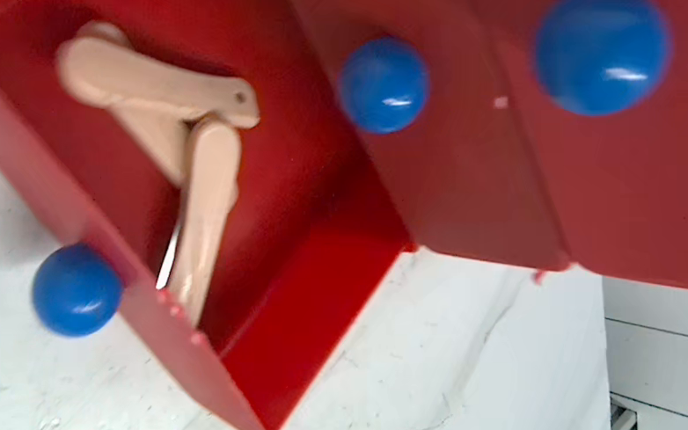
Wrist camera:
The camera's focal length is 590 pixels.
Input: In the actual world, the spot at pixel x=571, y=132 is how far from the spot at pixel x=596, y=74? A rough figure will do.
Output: A straight line from the spot at pixel x=571, y=132 to the spot at pixel x=596, y=74 would be 5 centimeters long.
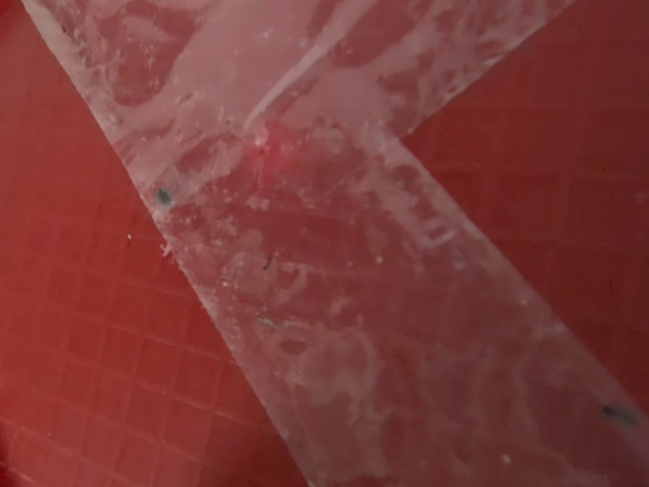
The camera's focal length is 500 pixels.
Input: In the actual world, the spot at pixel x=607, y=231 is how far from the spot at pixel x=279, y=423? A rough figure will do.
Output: A straight line from the spot at pixel x=607, y=231 to the spot at pixel x=279, y=423 would be 6 centimeters long.
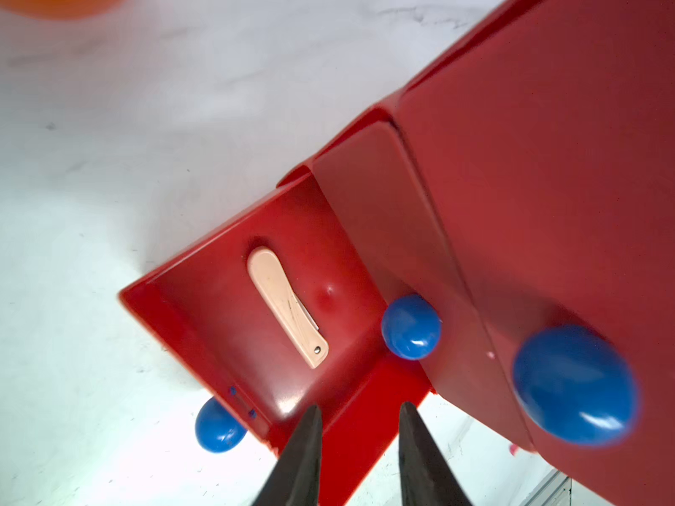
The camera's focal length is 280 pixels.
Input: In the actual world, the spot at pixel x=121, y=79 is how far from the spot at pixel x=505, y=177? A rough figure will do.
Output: A straight line from the spot at pixel x=121, y=79 to the spot at pixel x=505, y=177 would be 21 centimeters long.
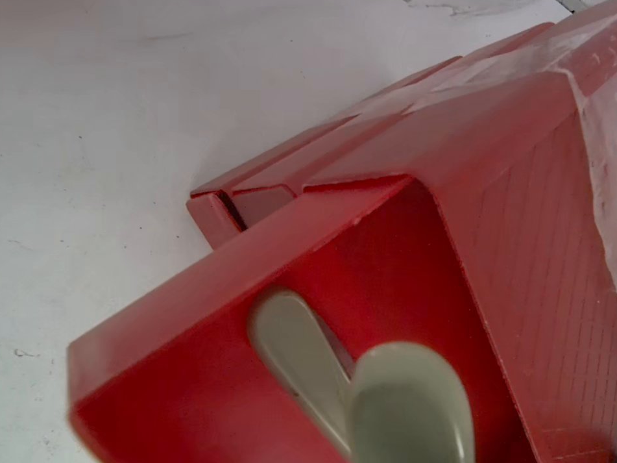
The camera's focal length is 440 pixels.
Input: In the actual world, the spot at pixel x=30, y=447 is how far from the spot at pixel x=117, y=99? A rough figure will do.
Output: A straight line from the spot at pixel x=30, y=447 to the spot at pixel x=117, y=99 would be 18 centimeters long.
